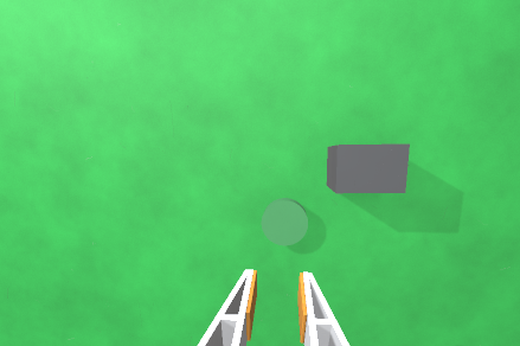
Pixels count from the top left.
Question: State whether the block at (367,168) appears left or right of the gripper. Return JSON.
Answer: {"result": "right"}

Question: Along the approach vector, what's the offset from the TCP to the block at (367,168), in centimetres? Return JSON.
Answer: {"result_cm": 7.2}

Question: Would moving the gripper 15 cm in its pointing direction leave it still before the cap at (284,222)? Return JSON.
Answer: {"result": false}

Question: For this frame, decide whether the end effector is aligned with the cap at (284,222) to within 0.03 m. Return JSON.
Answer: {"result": true}

